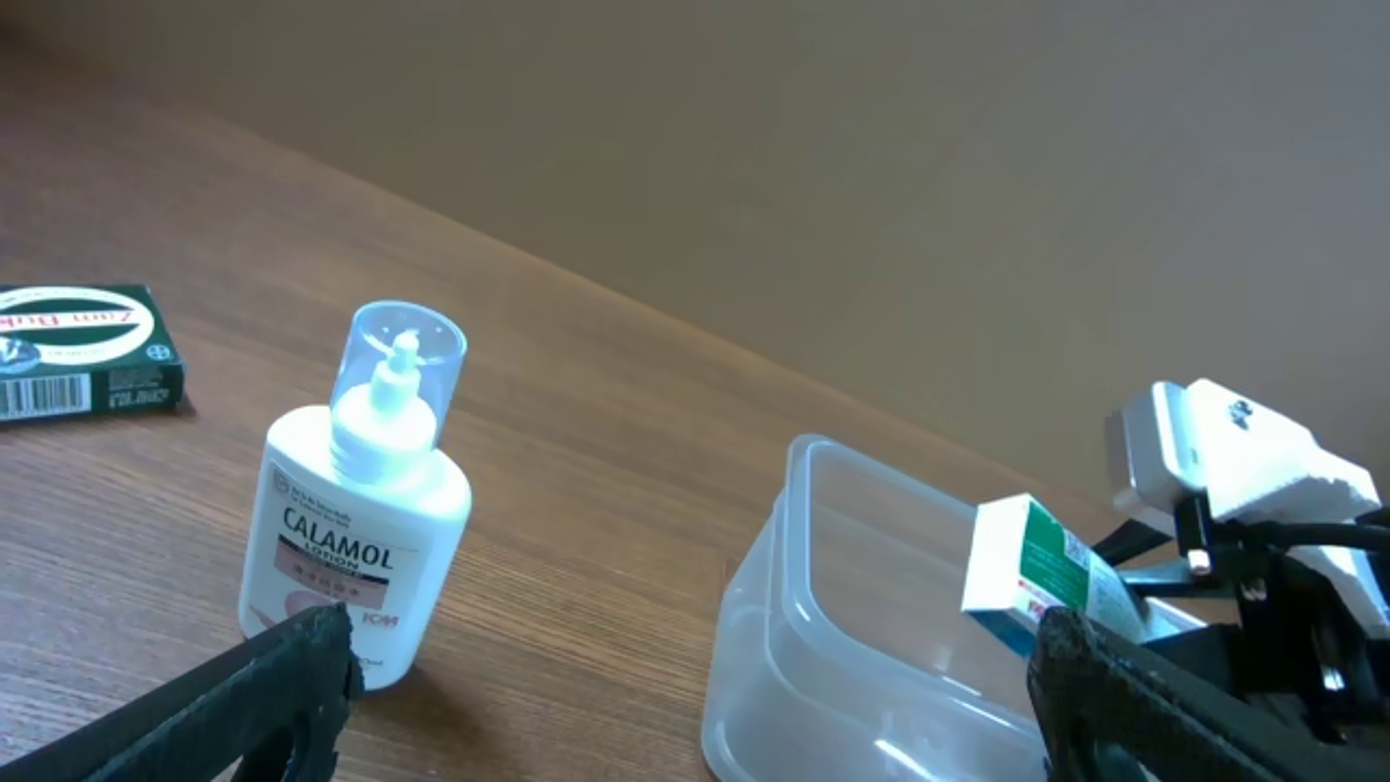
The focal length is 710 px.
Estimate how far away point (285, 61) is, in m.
0.53
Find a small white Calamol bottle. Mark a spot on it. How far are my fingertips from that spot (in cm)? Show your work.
Where the fingertips would meet: at (690, 641), depth ≈ 9.5 cm
Small white Calamol bottle: at (357, 533), depth ≈ 19.9 cm
Ahead = object depth - fingertip depth = 19.9 - 9.5 = 10.4 cm
Right of the fingertips ≈ -9.6 cm
Down from the fingertips ≈ 0.6 cm
Straight-line distance = √(ahead² + right² + down²) = √(10.4² + (-9.6)² + 0.6²) = 14.2 cm
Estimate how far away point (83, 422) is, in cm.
28.0
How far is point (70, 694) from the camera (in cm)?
20.6
